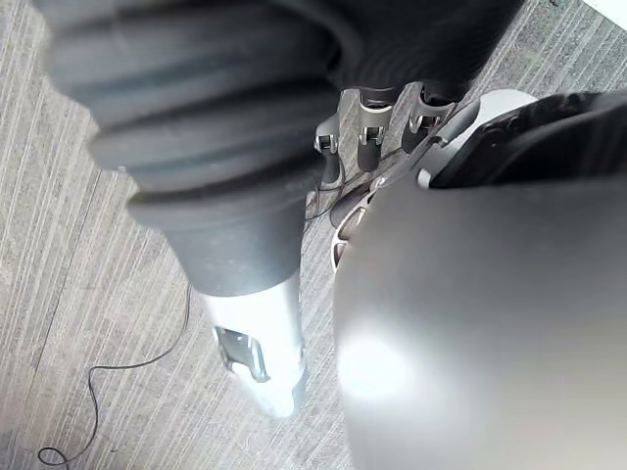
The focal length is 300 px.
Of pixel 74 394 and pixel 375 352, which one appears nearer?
pixel 375 352

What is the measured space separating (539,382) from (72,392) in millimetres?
1095

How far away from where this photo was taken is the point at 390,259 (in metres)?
0.07

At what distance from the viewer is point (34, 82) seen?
0.64 meters

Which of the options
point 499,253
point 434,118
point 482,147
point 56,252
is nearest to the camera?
point 499,253

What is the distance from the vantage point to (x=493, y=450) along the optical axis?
0.04 meters

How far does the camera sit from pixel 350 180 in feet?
2.14

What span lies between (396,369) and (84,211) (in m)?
0.84

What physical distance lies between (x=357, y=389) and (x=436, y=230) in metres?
0.05

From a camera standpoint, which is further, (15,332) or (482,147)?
(15,332)

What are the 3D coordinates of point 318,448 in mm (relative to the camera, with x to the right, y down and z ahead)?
(32, 541, 784)

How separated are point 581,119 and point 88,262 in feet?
2.91

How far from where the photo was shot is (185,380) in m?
0.77

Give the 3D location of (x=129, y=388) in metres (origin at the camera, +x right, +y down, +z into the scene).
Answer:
(-0.474, 0.381, 0.787)

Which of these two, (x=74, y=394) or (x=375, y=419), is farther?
(x=74, y=394)

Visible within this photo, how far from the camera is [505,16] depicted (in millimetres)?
82

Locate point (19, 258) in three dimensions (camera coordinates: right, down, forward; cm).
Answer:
(-72.6, 3.3, 73.4)

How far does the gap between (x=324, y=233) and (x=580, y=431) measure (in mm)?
634

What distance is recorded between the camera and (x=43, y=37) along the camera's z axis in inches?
24.19

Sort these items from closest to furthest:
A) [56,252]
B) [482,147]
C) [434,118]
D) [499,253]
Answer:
[499,253]
[482,147]
[434,118]
[56,252]

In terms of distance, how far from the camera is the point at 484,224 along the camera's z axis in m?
0.06

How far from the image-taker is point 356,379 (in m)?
0.07

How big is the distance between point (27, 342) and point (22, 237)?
0.964 feet
